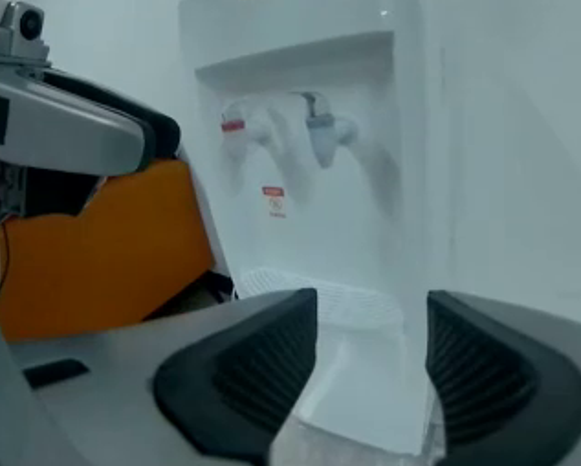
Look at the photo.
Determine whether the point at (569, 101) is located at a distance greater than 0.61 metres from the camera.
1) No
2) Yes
1
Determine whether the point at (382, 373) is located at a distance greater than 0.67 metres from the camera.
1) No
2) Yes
1
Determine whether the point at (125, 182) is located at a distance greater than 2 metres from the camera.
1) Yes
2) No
2
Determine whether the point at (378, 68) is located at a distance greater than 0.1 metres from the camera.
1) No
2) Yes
2
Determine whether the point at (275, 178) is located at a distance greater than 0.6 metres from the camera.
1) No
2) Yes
1
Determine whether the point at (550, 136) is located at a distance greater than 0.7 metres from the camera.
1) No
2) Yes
1
